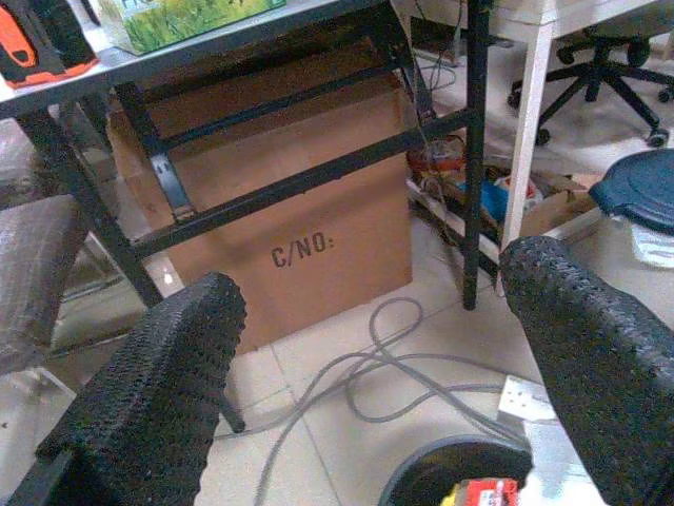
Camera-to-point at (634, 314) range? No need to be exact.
0.07 m from the camera.

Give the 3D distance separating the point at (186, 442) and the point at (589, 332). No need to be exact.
About 0.07 m apart.

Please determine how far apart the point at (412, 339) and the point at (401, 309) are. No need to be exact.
They're about 0.08 m apart.

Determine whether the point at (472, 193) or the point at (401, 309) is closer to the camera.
The point at (472, 193) is in front.

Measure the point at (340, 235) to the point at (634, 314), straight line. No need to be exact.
The distance is about 0.81 m.

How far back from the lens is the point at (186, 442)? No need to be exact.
Roughly 0.07 m.

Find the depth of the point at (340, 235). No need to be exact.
I'd say 0.87 m.

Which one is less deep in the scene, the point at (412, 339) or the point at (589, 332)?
The closer one is the point at (589, 332).

